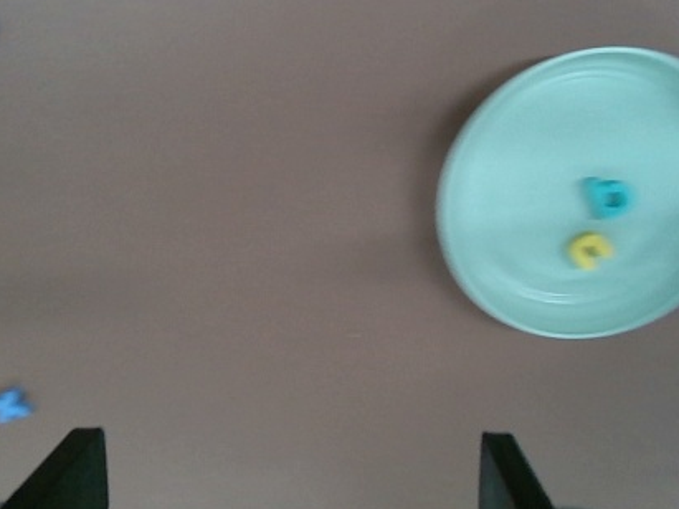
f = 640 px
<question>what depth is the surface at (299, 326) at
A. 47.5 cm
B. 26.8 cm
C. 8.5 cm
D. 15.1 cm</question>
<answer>A.</answer>
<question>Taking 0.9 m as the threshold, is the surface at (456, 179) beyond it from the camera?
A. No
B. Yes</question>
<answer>A.</answer>
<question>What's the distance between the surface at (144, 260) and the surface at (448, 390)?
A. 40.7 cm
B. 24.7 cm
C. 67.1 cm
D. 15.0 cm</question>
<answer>B.</answer>
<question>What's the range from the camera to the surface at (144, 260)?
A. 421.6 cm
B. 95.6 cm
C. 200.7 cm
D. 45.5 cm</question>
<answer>D.</answer>
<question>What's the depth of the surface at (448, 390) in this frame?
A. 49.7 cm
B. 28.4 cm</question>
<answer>A.</answer>
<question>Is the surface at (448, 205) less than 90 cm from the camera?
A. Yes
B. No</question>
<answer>A.</answer>
